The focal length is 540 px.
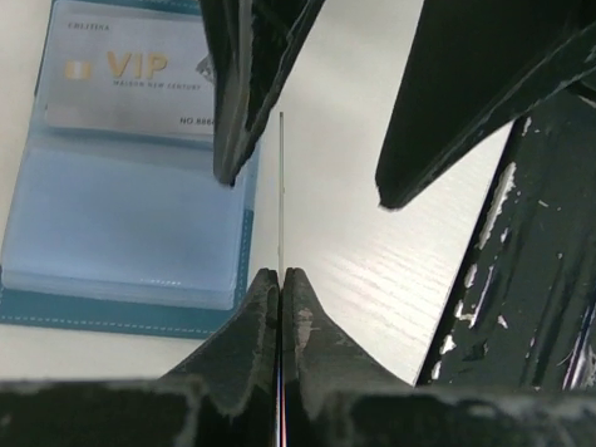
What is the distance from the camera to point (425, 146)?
0.155 metres

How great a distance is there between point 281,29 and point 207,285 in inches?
5.40

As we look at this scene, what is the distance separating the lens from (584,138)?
0.274m

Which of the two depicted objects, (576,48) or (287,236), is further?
(287,236)

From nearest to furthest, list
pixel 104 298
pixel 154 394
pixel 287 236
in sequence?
pixel 154 394
pixel 104 298
pixel 287 236

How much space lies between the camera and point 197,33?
0.248 meters

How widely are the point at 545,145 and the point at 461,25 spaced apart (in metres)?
0.151

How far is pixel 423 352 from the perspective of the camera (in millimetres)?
244

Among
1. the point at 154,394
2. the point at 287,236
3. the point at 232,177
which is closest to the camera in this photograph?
the point at 154,394

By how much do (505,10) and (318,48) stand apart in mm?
148

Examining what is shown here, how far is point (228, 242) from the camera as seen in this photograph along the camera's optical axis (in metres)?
0.230

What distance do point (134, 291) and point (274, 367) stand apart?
15.3cm

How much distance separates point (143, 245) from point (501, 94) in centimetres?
15.4

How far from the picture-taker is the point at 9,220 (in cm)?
22.0

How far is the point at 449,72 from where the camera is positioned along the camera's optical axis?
0.147 metres

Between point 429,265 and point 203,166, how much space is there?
11.3cm

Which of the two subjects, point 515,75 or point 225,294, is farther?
point 225,294

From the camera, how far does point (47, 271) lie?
21.9cm

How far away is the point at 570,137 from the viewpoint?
27.4cm

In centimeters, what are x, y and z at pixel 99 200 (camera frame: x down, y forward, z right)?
(-1.0, 22.7, -8.4)

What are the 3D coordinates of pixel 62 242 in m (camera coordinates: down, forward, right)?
(0.008, 0.222, -0.097)

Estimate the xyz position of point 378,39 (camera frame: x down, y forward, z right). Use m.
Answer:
(-0.093, 0.272, 0.040)

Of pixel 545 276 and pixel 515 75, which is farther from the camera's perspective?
pixel 545 276
